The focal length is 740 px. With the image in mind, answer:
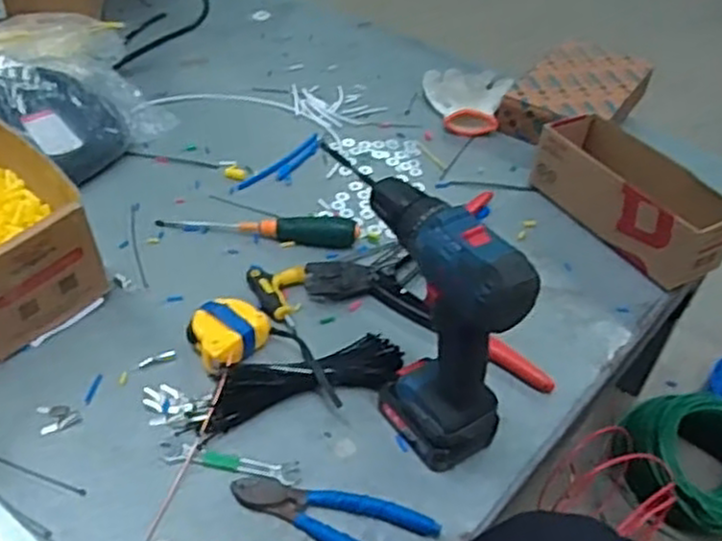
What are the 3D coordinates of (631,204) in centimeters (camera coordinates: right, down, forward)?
(29.0, -7.1, 81.3)

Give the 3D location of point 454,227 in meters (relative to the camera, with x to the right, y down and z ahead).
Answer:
(0.065, -0.030, 0.517)

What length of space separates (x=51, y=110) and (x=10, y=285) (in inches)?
13.89

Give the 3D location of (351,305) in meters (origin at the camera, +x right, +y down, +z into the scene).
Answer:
(-0.009, 0.036, 0.752)

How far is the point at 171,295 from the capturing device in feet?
2.466

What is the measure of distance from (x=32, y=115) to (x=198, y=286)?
1.134ft

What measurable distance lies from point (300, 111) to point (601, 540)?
0.746 m

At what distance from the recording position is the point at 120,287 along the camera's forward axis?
2.478 feet

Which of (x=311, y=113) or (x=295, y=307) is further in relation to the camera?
(x=311, y=113)

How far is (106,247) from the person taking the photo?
79.8 cm

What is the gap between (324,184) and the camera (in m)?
0.915

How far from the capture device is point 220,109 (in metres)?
1.022

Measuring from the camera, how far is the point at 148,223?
83.7cm

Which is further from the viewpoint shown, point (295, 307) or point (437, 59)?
point (437, 59)

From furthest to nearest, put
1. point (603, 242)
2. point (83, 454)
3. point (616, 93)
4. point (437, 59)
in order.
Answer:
point (437, 59), point (616, 93), point (603, 242), point (83, 454)

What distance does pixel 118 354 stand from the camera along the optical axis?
68.8 centimetres

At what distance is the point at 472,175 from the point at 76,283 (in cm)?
50.2

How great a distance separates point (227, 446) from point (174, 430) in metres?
0.049

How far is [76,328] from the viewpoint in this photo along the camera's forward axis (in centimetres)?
70.7

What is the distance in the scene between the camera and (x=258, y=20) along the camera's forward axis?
123.4 cm

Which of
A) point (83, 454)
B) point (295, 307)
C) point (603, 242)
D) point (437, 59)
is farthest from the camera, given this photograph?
point (437, 59)

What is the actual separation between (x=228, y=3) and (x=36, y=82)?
48.6cm

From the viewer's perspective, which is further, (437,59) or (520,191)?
(437,59)
